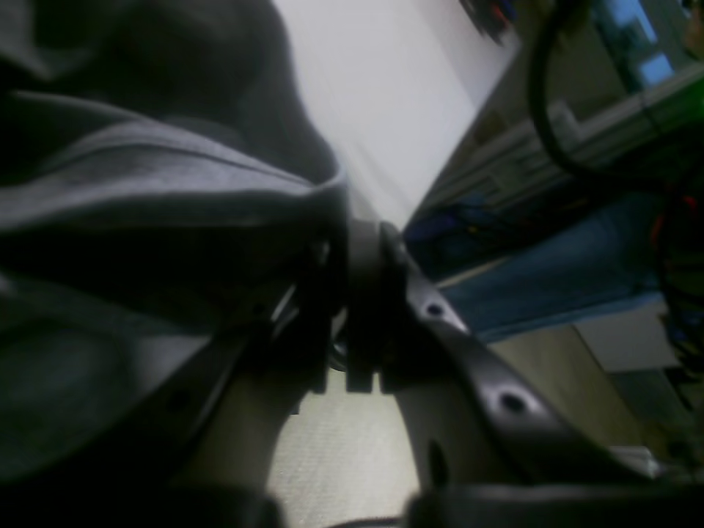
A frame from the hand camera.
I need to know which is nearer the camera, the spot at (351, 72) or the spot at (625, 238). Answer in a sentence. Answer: That would be the spot at (351, 72).
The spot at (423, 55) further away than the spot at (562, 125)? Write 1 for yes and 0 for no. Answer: 0
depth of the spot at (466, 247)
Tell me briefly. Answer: Approximately 88.1 centimetres.
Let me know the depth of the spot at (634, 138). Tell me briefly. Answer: About 64.6 centimetres.
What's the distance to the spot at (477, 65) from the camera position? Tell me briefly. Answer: 57.8 centimetres or so.
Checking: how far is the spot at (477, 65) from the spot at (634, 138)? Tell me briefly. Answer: 29.9 centimetres or so.
